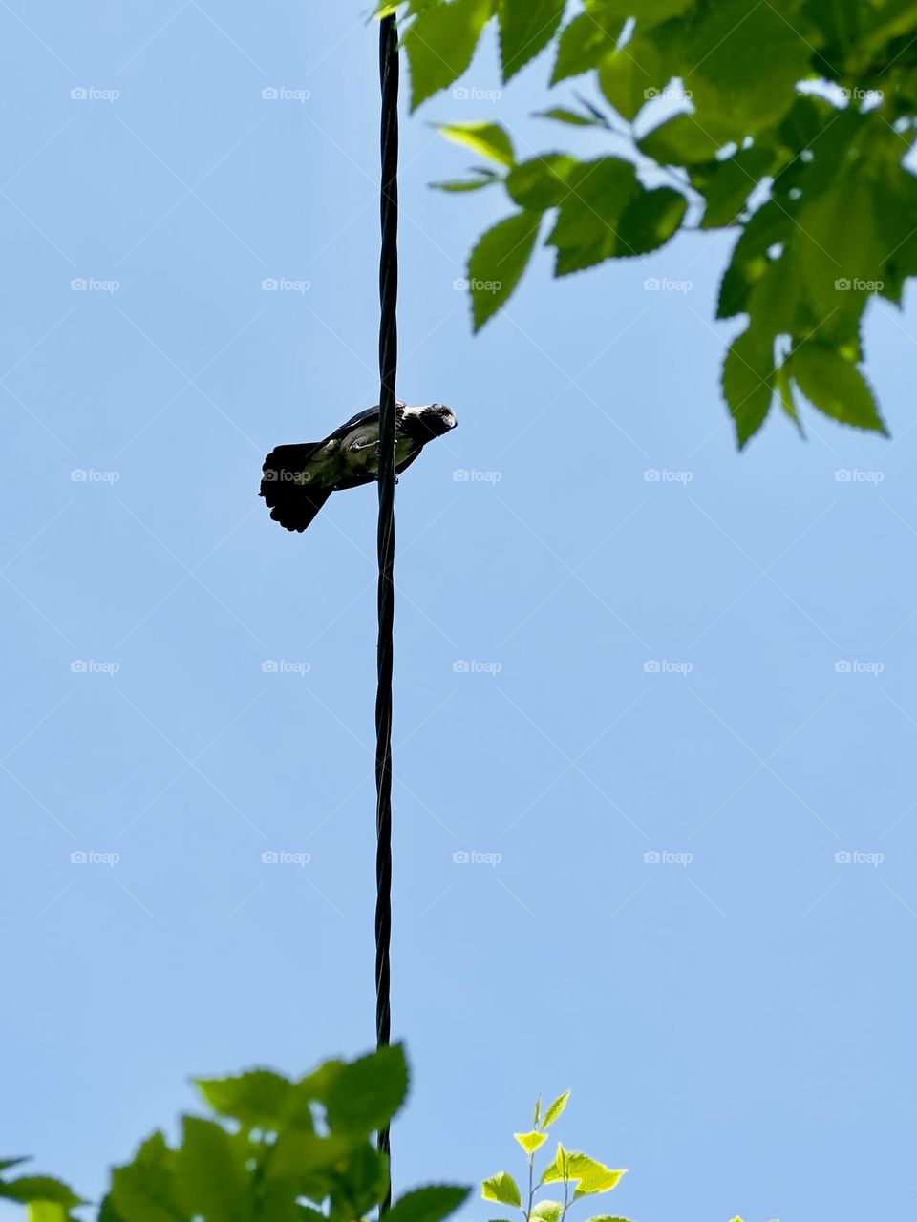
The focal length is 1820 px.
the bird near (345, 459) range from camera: 3.9 meters
